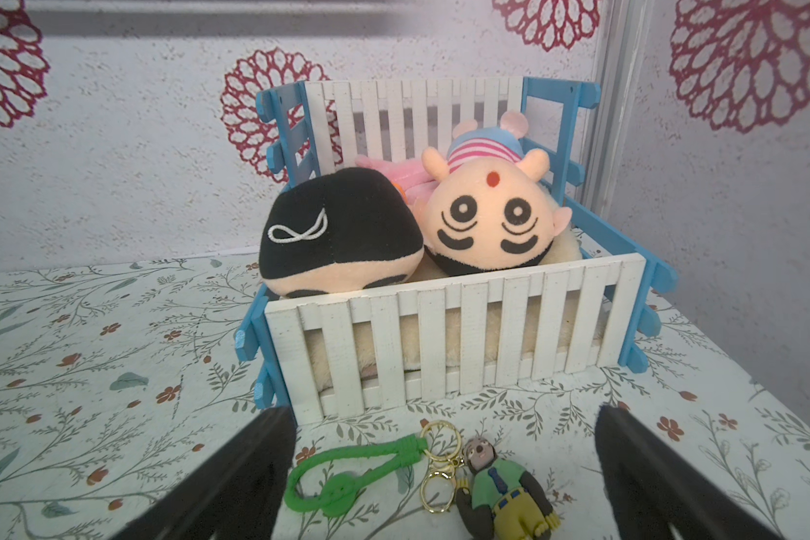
1. In this picture, the keychain @ (336, 498) is left of the gripper or right?
left
2. distance camera the keychain @ (336, 498)
Measure in centimeters.
20.6
3. Along the gripper's own up/down axis, how far is the keychain @ (336, 498) from the gripper's pointing line (centimeters)? Use signs: + is down.
13.9
